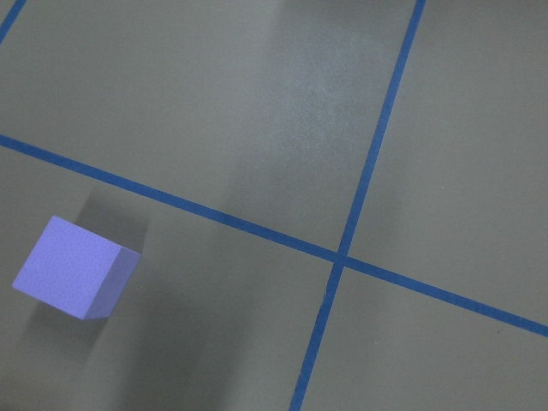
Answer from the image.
[request] Let's figure out how wide the purple block at (74,267) is.
[reply] Approximately 7.9 cm.
[request] What's the z-distance of the purple block at (74,267) from the camera?
[reply] Approximately 30.5 cm.
